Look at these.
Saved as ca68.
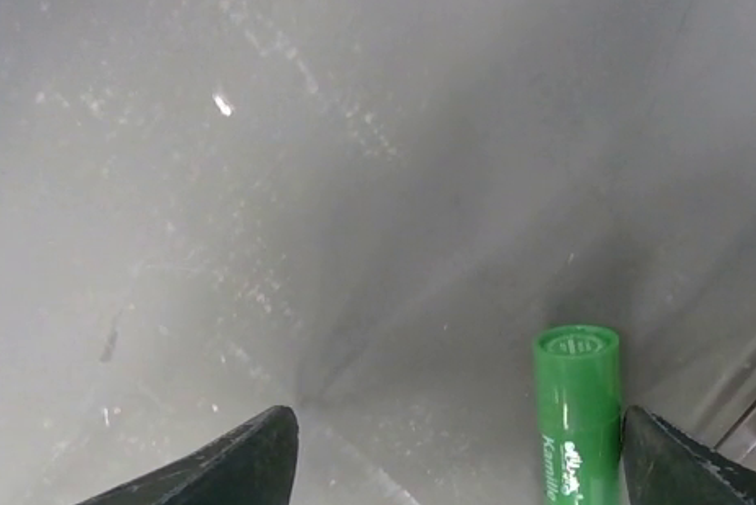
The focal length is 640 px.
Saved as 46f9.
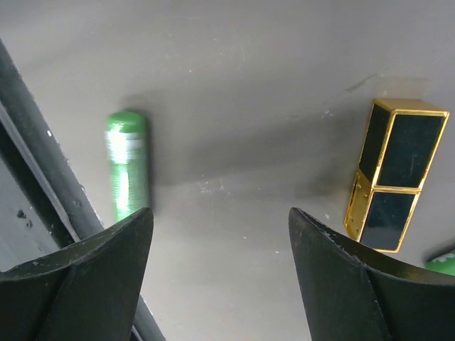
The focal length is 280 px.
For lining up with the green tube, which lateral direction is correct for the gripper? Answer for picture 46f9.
Left
